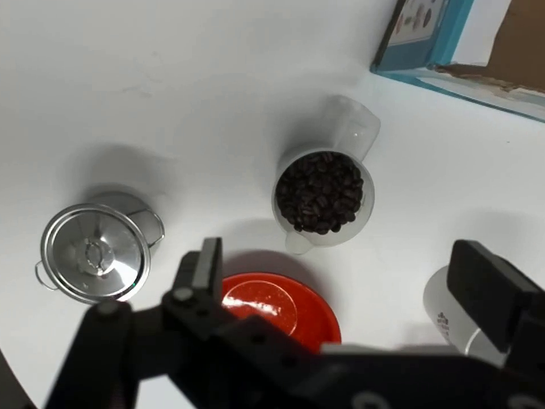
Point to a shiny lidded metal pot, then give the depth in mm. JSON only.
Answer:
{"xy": [91, 249], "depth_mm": 364}

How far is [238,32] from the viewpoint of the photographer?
379 mm

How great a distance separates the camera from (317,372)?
8.1 centimetres

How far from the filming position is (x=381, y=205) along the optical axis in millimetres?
441

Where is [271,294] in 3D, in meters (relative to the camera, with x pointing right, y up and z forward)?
(-0.001, -0.100, 0.465)

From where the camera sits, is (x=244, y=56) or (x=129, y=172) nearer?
(x=244, y=56)

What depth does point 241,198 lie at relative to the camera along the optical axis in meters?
0.430

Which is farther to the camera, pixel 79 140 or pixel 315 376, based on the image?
pixel 79 140

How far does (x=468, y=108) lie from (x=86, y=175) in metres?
0.383

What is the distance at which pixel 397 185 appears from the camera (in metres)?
0.434

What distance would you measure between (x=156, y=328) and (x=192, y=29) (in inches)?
13.01

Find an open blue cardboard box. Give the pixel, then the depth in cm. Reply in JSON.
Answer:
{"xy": [409, 57], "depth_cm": 28.1}

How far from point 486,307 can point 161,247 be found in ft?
1.178

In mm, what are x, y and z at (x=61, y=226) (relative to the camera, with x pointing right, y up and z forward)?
(-184, -20, 355)

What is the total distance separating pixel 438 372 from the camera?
0.092 m

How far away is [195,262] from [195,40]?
296 millimetres

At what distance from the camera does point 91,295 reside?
37.3 centimetres

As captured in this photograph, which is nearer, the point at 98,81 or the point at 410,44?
the point at 410,44

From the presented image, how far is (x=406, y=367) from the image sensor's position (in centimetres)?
9.3
